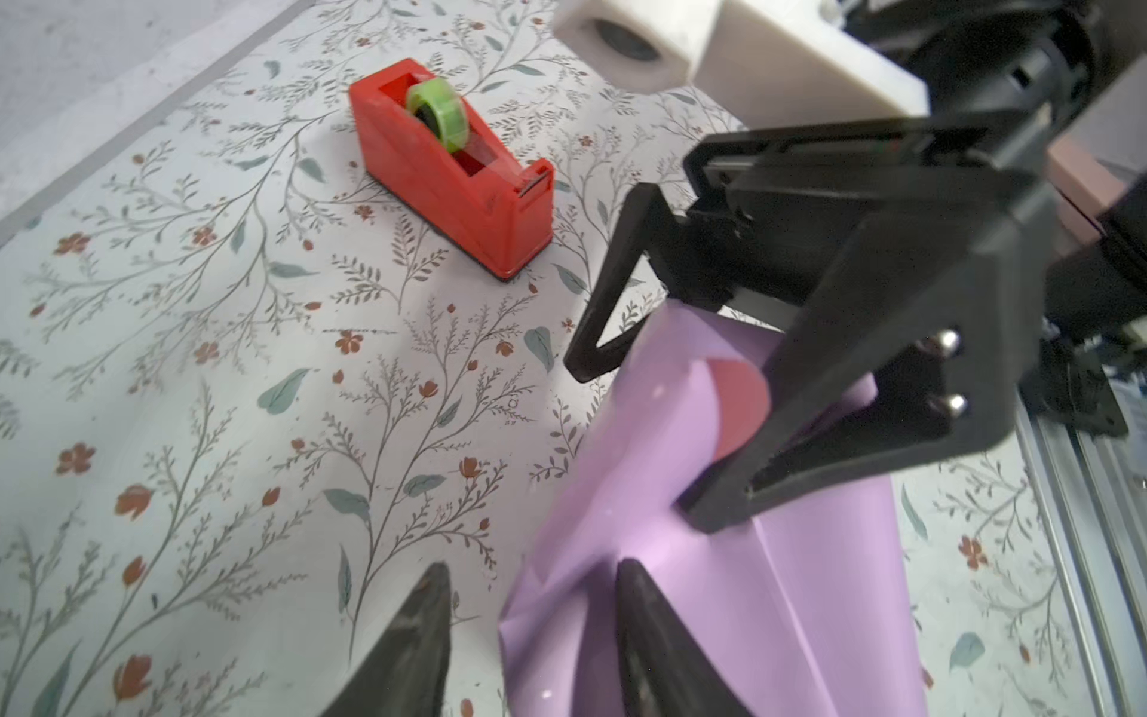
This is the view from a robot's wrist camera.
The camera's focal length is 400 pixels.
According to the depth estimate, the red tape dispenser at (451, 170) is 0.261 m from the camera.
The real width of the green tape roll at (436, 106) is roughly 0.028 m.
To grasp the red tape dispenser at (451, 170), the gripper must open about 0.076 m.
